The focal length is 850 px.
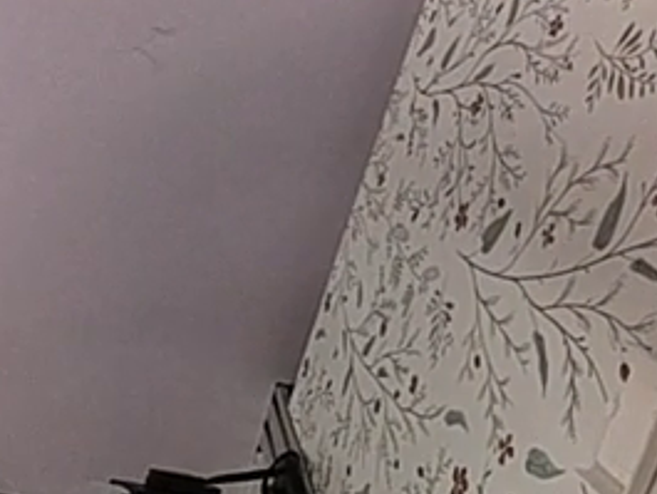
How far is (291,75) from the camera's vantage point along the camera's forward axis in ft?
2.449

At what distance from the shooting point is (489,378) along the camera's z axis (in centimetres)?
41.6

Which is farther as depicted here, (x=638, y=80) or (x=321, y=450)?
(x=321, y=450)

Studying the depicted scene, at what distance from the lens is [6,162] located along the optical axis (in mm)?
725

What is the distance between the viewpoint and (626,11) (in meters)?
0.377

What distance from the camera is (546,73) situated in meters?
0.443

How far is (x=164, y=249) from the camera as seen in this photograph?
2.536ft

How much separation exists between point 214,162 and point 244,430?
274 millimetres

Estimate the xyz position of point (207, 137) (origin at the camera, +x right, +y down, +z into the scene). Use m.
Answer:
(-0.109, -0.097, 0.750)

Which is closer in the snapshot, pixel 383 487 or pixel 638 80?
pixel 638 80

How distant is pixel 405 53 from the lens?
29.79 inches

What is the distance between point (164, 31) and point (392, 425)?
0.402 metres

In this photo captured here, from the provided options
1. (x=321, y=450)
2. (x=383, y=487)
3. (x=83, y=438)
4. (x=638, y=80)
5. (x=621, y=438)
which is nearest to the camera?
(x=621, y=438)

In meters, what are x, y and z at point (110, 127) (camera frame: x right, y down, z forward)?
(-0.194, -0.106, 0.732)

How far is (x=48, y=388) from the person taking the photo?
2.597 ft

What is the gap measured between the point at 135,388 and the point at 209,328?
0.096 m

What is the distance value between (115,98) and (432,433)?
0.430 m

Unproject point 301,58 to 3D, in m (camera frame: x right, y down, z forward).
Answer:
(-0.026, -0.167, 0.743)

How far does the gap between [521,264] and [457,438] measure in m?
0.098

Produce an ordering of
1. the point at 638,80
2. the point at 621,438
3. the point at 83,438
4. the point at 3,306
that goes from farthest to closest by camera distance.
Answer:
1. the point at 83,438
2. the point at 3,306
3. the point at 638,80
4. the point at 621,438

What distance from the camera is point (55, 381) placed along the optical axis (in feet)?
2.594

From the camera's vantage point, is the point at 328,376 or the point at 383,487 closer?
the point at 383,487

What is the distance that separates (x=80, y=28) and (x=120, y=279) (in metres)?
0.231
